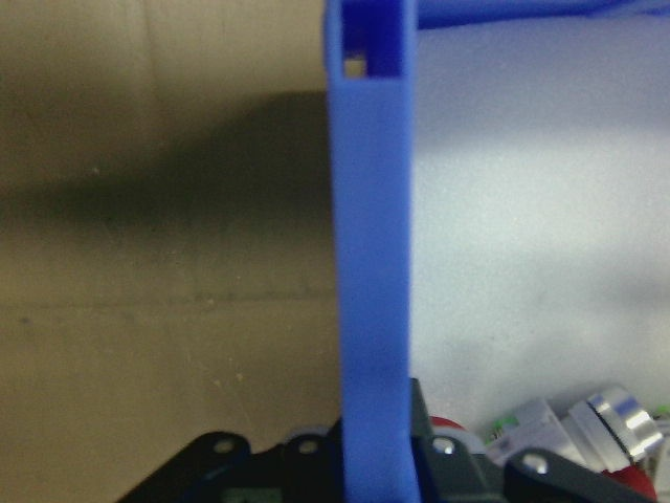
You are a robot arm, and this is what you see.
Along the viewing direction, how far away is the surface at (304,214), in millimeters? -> 255 mm
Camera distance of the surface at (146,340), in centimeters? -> 27.4 cm
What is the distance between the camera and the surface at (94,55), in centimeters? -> 23.2 cm
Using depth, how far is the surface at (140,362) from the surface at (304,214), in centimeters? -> 12.8 cm
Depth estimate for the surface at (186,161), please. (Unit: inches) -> 9.7 in
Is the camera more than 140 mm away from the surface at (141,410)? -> Yes
